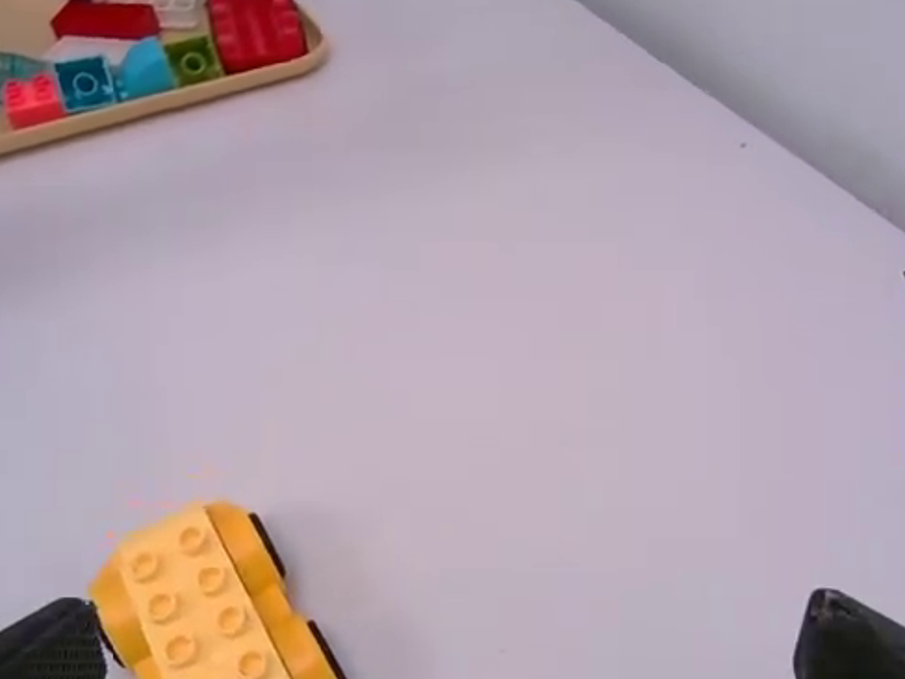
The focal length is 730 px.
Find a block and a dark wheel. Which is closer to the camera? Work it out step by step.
Block: pixel (34, 101), depth ~ 44.1 cm
Dark wheel: pixel (334, 674), depth ~ 22.2 cm
Comparison: 22.2 < 44.1
Answer: dark wheel
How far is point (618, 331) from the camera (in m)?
0.345
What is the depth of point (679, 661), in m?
0.249
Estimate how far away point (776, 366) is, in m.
0.331
